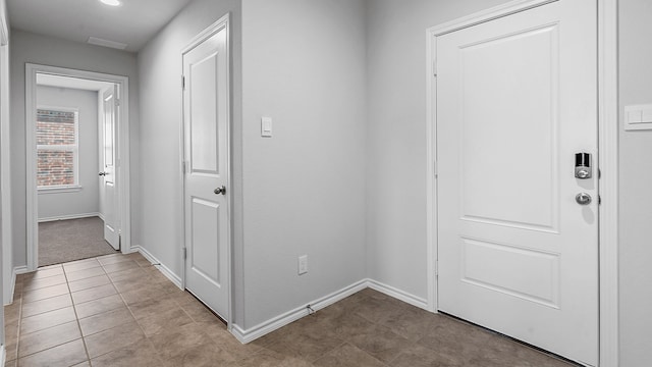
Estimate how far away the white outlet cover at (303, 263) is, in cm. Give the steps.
Edge pixels: (302, 255), (302, 274)
Real size ≈ 13.9 cm
Size in pixels = 274 − 255 = 19 px
Focal length ≈ 330 px
Depth = focal length × real size ÷ size in pixels = 330 × 13.9 ÷ 19 = 241.4 cm
